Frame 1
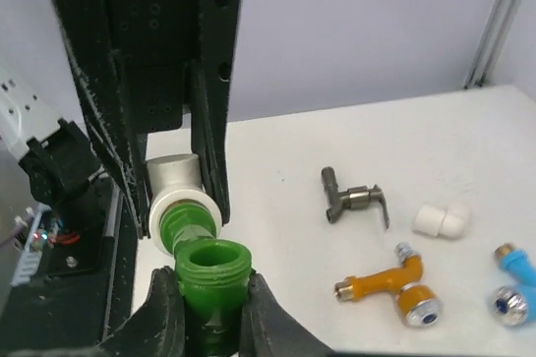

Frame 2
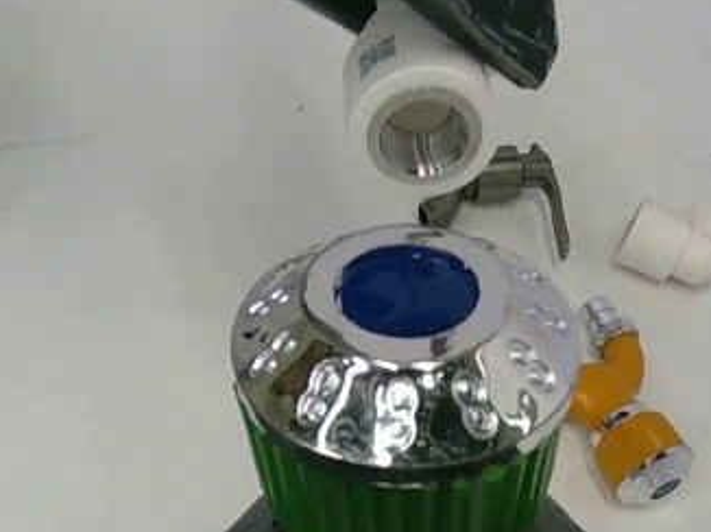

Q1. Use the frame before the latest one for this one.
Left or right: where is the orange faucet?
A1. right

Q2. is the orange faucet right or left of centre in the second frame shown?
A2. right

